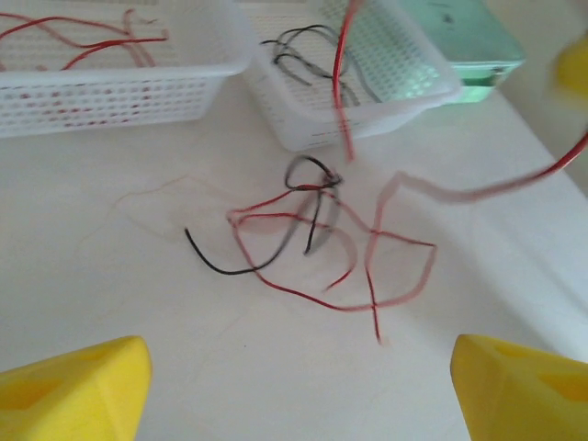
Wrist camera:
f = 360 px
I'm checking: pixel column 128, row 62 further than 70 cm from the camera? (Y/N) N
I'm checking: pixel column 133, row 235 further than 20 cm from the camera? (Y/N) Y
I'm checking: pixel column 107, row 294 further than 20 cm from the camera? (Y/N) Y
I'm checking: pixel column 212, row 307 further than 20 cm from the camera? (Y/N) Y
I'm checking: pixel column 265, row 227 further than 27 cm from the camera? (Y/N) Y
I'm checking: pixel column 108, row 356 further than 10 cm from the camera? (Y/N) N
